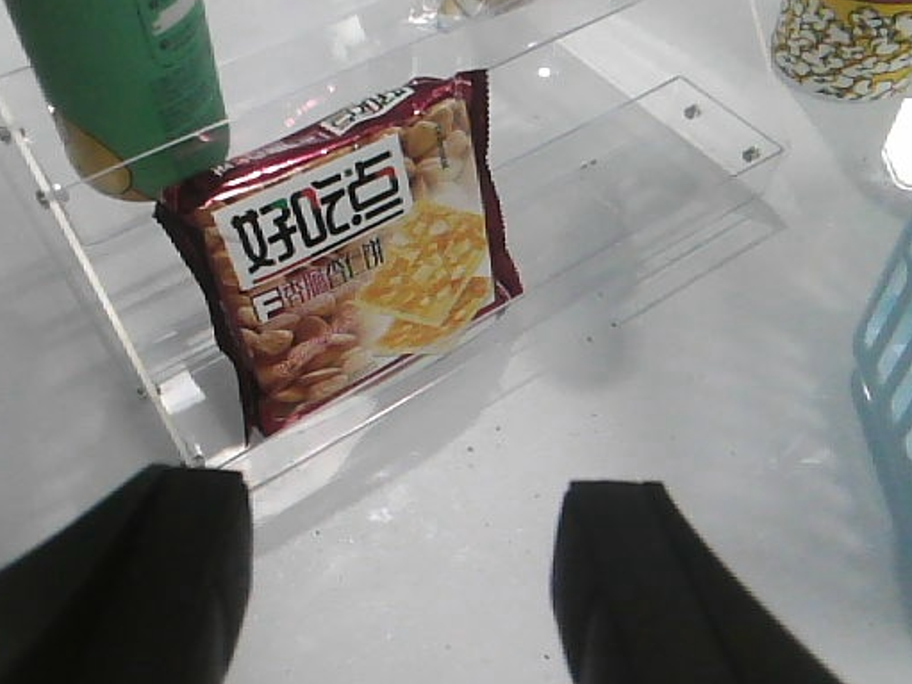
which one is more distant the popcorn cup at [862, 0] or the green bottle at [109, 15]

The popcorn cup is the farther one.

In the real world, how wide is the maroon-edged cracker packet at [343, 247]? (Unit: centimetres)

13.5cm wide.

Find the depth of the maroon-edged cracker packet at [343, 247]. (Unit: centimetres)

I'd say 34.9cm.

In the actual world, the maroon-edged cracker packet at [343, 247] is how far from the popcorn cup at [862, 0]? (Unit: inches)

Straight line: 13.5in.

